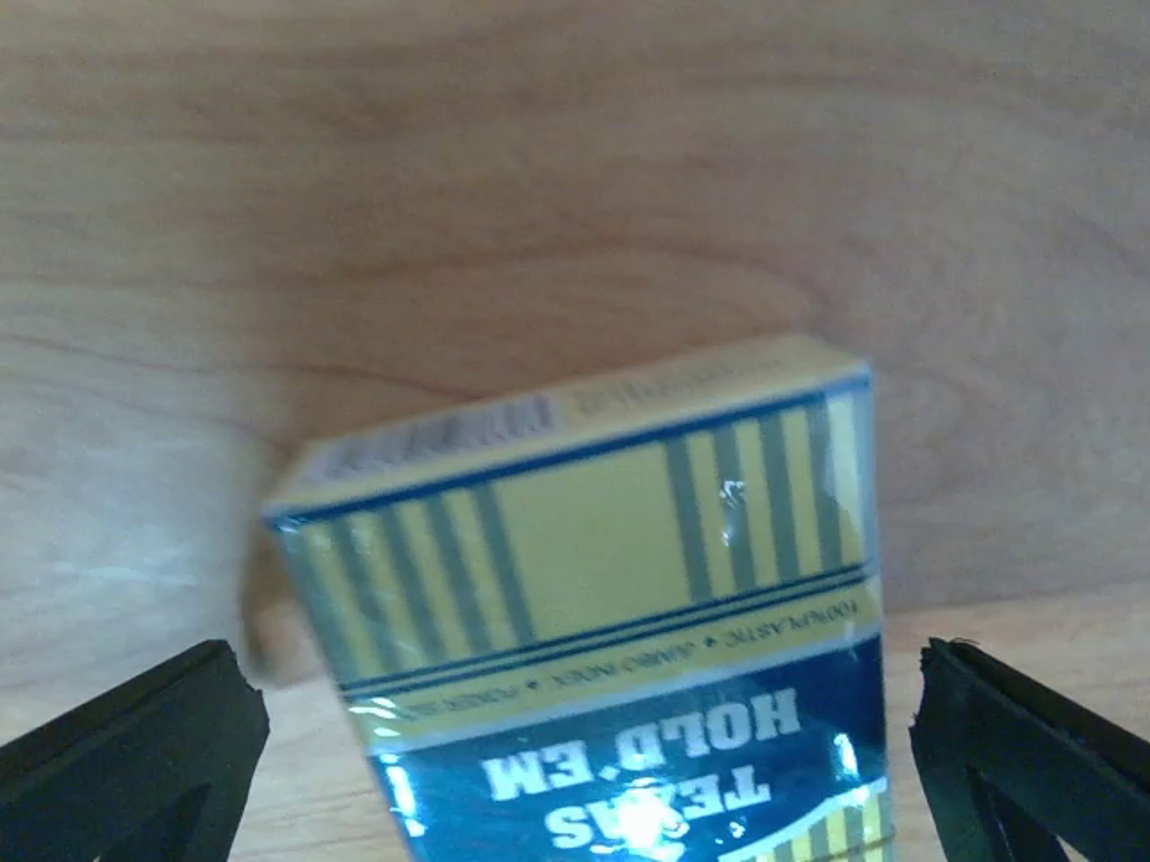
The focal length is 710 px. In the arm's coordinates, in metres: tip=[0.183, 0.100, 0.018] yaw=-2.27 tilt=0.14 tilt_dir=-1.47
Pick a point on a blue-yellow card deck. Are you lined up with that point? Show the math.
Blue-yellow card deck: pixel (593, 600)
Going straight down, the gripper lands at: (583, 679)
Offset right in the image: about 0.000 m
Offset up in the image: about 0.020 m
Image right, in the arm's axes = (cos(yaw), sin(yaw)) = (cos(-2.27), sin(-2.27)) = (-0.644, -0.765)
Image up, in the arm's axes = (-sin(yaw), cos(yaw)) = (0.765, -0.644)
Move = offset right * image right + offset up * image up = 0.000 * (-0.644, -0.765) + 0.020 * (0.765, -0.644) = (0.015, -0.013) m
New position = tip + move = (0.183, 0.100) + (0.015, -0.013) = (0.198, 0.087) m
Length of the move = sqrt(0.015^2 + (-0.013)^2) = 0.01985 m
Lined up (within 0.02 m)? 0.01985 < 0.02, so yes
